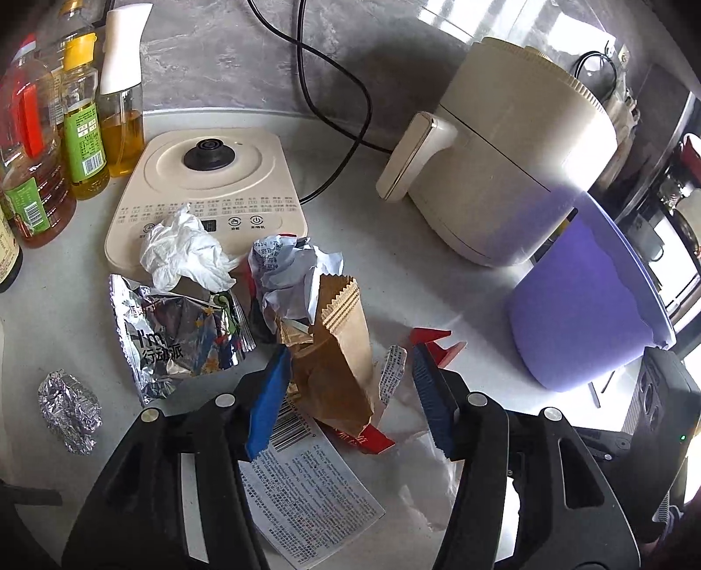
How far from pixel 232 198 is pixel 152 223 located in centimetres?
7.3

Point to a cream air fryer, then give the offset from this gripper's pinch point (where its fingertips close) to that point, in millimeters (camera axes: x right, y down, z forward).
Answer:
(504, 144), offset (149, -166, 73)

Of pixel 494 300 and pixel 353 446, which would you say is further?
pixel 494 300

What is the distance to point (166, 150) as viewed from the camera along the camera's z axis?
8.69 inches

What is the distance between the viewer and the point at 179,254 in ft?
0.438

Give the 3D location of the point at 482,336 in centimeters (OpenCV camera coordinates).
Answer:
(13.3, 5.6, 24.3)

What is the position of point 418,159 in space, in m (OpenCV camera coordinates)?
(0.069, -0.122, 0.244)

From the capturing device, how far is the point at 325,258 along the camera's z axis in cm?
14.9

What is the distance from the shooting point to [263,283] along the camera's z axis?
0.157 m

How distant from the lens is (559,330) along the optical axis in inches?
7.61

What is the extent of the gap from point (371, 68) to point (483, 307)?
0.334m

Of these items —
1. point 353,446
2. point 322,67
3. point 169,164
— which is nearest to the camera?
point 353,446

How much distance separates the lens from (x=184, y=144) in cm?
23.5

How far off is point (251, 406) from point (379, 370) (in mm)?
89

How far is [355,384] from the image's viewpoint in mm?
107

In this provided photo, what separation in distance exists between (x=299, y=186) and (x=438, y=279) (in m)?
0.183

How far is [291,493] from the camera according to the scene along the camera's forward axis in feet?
0.337

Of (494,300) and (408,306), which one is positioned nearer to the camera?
(408,306)
